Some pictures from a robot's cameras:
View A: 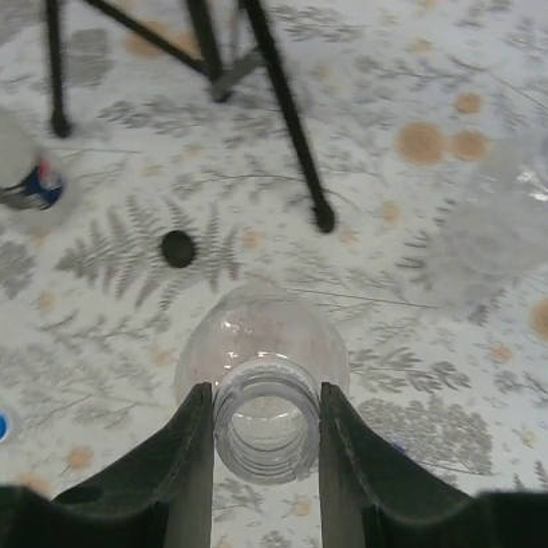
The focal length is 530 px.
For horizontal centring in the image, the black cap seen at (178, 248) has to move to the right.
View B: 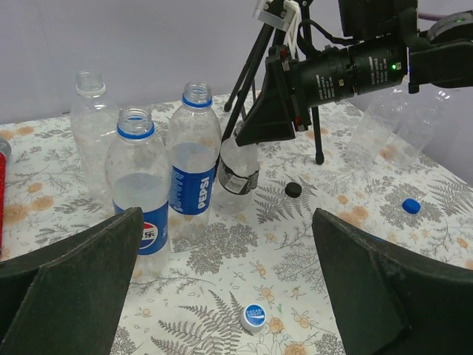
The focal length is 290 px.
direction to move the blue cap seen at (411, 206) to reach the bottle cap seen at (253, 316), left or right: left
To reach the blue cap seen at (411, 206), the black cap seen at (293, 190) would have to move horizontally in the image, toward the right.
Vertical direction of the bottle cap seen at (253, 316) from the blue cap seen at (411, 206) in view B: down
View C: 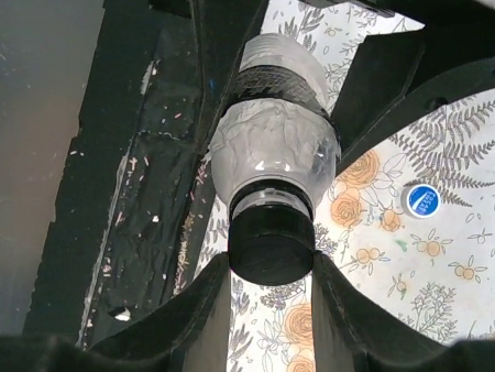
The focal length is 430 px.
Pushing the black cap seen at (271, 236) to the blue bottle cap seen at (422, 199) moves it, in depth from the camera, farther
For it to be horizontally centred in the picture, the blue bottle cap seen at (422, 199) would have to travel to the left.
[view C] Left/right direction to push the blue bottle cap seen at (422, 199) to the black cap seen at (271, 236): left.
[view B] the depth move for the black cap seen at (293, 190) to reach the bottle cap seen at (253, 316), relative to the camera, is closer
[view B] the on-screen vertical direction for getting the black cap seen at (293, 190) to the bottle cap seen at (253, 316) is down
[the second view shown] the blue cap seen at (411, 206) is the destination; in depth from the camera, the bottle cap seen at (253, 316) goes farther
